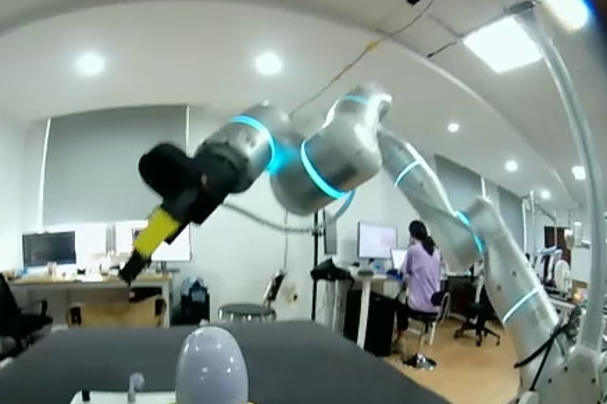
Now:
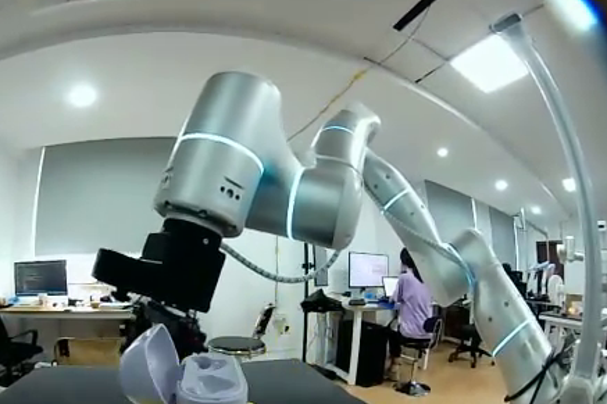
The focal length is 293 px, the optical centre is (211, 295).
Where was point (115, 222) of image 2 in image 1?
[123, 191]
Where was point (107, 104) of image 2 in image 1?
[115, 73]
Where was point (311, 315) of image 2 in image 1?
[320, 284]
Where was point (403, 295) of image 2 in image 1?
[411, 267]
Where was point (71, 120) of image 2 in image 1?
[78, 89]
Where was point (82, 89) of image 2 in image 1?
[89, 59]
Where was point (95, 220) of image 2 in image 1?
[102, 189]
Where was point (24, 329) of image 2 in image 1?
[33, 300]
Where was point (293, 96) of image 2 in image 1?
[305, 64]
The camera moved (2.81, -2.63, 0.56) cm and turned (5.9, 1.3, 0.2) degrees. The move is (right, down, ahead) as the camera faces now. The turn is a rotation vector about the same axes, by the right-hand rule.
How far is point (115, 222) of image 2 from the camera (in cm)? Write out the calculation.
Same point in image 1: (123, 191)
Lens distortion: too large to triangulate
Depth ~ 275.7 cm
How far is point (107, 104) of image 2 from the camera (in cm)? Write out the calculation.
Same point in image 1: (115, 73)
Lens distortion: too large to triangulate
Depth ~ 199.2 cm
